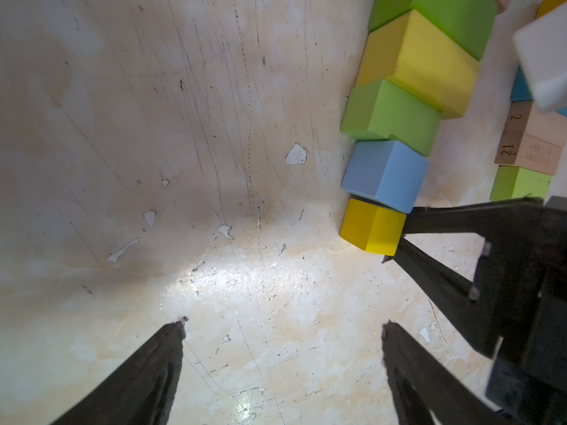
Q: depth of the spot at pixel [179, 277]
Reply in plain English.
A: The z-distance from the camera to the spot at pixel [179, 277] is 0.120 meters.
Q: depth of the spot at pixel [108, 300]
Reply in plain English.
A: The z-distance from the camera to the spot at pixel [108, 300] is 0.109 meters.
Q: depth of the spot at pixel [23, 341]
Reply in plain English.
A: The z-distance from the camera to the spot at pixel [23, 341] is 0.099 meters.
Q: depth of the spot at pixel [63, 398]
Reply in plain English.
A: The z-distance from the camera to the spot at pixel [63, 398] is 0.111 meters.
